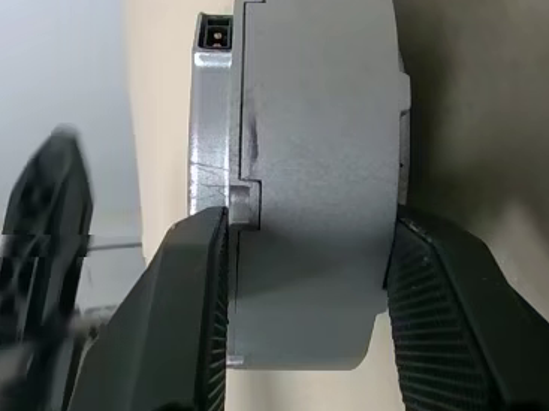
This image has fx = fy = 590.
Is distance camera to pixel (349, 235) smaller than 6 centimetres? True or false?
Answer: False.
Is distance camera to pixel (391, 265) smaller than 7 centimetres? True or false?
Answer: False.
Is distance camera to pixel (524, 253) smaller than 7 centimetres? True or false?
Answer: False.
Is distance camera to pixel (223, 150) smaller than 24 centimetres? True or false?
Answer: True.
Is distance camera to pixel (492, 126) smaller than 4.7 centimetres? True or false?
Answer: False.
